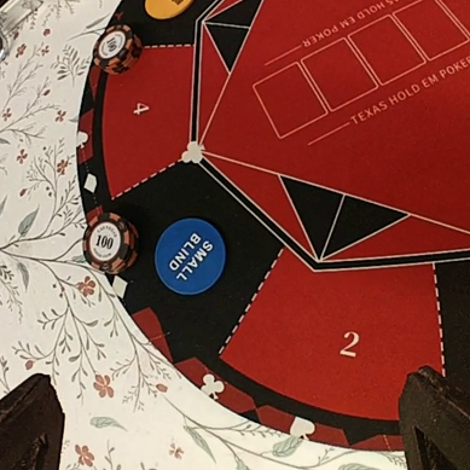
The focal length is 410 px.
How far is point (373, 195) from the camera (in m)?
0.228
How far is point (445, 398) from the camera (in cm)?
7.4
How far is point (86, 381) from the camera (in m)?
0.266
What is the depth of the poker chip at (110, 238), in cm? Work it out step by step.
Physical size ≈ 4.0 cm
Endpoints: (110, 213), (110, 273)
Apparent size = 273 - 213 = 60 px
Depth = focal length · physical size / apparent size = 410 · 4.0 / 60 = 27.3 cm
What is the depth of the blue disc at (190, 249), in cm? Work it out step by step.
Physical size ≈ 4.7 cm
Endpoints: (190, 219), (190, 294)
Apparent size = 294 - 219 = 75 px
Depth = focal length · physical size / apparent size = 410 · 4.7 / 75 = 25.7 cm
